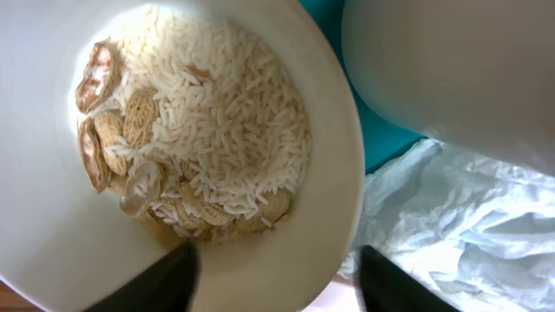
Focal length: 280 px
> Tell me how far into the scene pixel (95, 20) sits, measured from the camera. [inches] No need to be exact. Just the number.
4
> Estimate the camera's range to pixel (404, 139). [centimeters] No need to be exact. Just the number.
11
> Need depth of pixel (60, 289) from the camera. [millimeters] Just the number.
94
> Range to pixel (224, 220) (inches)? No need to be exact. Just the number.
4
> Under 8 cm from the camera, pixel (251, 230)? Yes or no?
No.
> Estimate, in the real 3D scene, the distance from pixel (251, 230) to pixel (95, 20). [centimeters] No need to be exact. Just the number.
9
